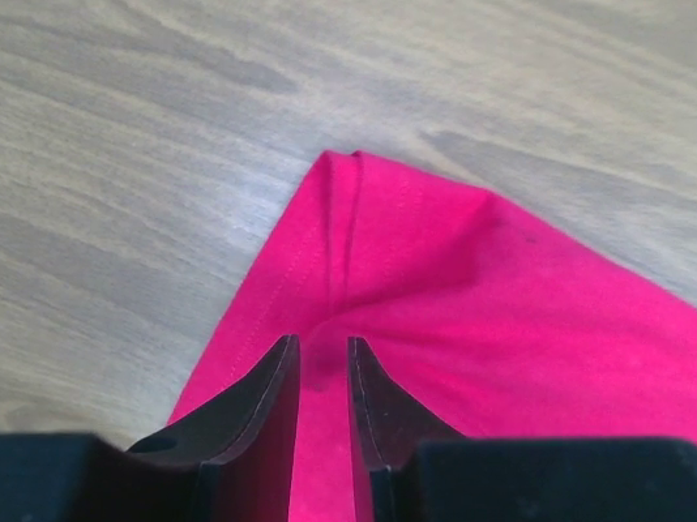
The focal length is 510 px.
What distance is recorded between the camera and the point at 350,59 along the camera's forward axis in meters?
0.193

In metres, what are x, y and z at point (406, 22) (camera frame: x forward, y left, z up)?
(0.192, -0.021, 0.088)

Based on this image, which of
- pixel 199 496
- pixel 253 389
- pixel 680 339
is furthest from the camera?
pixel 680 339

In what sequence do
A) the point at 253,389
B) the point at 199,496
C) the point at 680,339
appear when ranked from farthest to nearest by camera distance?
the point at 680,339 > the point at 253,389 > the point at 199,496

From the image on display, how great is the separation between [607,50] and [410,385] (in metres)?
0.144

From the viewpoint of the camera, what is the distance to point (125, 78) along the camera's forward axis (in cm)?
19.6

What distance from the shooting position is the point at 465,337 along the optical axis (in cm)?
18.8

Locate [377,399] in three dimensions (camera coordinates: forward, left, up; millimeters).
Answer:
(94, -5, -26)

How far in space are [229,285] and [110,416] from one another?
0.241 ft

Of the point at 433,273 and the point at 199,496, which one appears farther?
the point at 433,273

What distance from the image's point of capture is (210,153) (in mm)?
196

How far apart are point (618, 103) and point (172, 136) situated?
0.549 ft

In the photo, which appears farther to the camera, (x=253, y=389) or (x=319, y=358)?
(x=319, y=358)

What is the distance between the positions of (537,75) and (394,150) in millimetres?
59

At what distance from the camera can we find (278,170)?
19.6cm

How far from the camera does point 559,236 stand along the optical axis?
0.615 feet

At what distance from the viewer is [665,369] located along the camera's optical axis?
0.611 ft

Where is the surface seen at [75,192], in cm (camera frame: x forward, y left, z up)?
(19.9, 10.7, 2.7)

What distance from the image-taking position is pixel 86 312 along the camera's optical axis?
0.201 m

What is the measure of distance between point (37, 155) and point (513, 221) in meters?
0.184

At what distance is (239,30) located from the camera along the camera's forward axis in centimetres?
19.4

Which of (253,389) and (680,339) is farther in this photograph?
(680,339)

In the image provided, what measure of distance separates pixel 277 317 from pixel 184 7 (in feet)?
0.400
